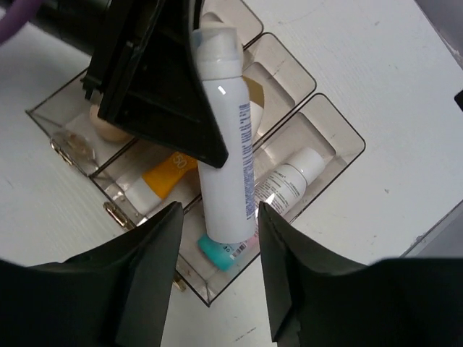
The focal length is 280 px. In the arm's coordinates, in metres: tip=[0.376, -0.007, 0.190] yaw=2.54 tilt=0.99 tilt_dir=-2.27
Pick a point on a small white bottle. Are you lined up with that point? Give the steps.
Small white bottle: pixel (286, 184)
Spot straight below the gripper: (209, 207)
Offset right in the image ≈ 0.083 m
Offset up in the image ≈ 0.023 m
Image right, in the arm's axes = (cos(yaw), sin(yaw)) = (cos(2.54), sin(2.54)) = (-0.824, 0.566)
Image up, in the arm's axes = (-sin(yaw), cos(yaw)) = (-0.566, -0.824)
Move = offset right · image right + offset up · image up = 0.083 · (-0.824, 0.566) + 0.023 · (-0.566, -0.824) = (-0.081, 0.028) m
New position = tip + move = (0.376, -0.007) + (-0.081, 0.028) = (0.295, 0.021) m
Distance to move = √((-0.081)² + 0.028²) = 0.086 m
Lined up (within 0.02 m)? 0.086 ≥ 0.02, so no
